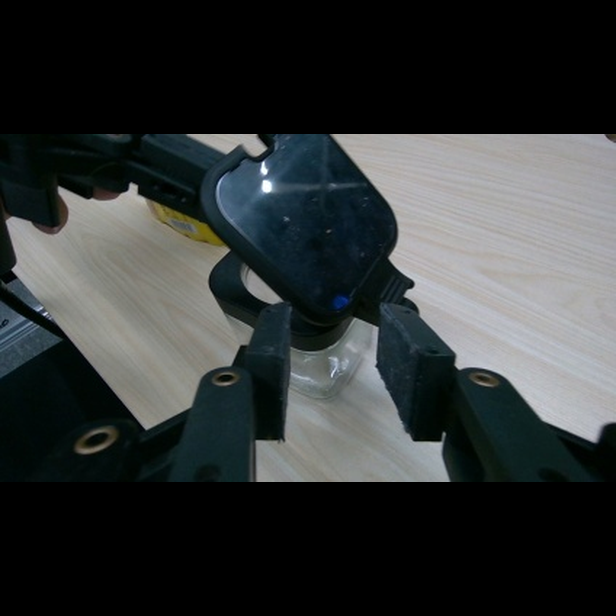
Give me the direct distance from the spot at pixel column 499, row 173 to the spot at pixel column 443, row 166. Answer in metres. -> Approx. 0.055 m.
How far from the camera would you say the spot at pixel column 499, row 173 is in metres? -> Approx. 0.323 m.
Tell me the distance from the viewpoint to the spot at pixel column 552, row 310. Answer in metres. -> Approx. 0.222 m.
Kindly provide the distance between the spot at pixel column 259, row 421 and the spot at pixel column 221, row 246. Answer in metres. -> Approx. 0.250 m.
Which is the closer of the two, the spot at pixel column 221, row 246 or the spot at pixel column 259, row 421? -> The spot at pixel column 259, row 421.
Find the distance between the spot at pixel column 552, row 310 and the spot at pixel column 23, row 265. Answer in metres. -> Approx. 0.466 m.
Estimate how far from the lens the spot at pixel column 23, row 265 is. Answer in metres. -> Approx. 0.311 m.
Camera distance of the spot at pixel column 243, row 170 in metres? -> Approx. 0.111 m.
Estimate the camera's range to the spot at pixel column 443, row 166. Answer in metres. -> Approx. 0.339 m.
